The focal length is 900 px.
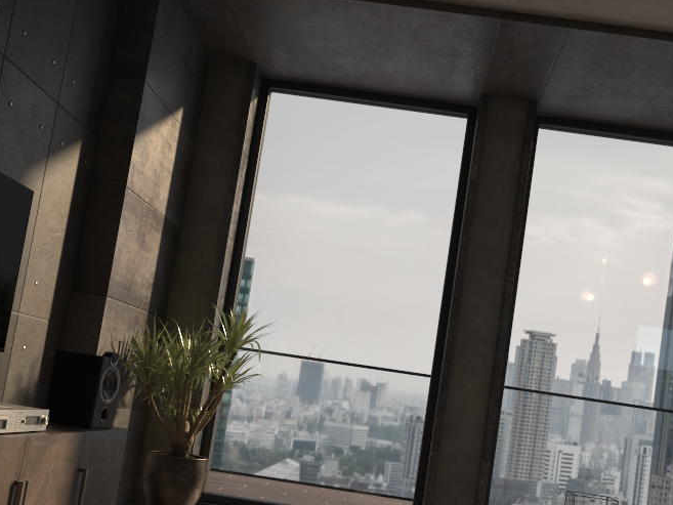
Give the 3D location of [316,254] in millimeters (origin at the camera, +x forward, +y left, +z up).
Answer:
(6322, 141, -17)

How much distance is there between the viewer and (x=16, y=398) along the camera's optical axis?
438 centimetres

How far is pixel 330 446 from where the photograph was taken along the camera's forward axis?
20.0 feet

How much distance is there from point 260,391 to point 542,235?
2225 millimetres

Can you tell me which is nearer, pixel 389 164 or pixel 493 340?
pixel 493 340

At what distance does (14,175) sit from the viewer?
4094 millimetres

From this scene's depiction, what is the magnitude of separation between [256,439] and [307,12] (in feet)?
9.17

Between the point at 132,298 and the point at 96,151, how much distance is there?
87 centimetres

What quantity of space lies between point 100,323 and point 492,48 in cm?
273

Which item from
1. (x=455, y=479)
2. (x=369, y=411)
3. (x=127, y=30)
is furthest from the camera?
(x=369, y=411)

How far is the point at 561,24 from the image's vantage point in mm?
4953

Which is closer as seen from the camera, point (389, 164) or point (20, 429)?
point (20, 429)

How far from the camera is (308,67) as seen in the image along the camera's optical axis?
618 cm

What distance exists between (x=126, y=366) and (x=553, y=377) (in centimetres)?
282

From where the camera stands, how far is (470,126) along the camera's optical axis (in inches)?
250

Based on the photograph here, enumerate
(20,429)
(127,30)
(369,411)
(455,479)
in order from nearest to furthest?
(20,429) → (127,30) → (455,479) → (369,411)

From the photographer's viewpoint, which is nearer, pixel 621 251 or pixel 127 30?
pixel 127 30

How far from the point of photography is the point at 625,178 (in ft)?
20.5

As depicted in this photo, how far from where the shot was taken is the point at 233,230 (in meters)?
6.20

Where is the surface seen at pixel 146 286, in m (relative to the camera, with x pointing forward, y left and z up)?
(5.56, 1.15, -0.21)

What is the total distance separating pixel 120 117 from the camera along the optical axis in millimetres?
5038

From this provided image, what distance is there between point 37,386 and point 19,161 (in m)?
1.18

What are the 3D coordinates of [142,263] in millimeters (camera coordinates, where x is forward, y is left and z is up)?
(5424, 1143, -71)
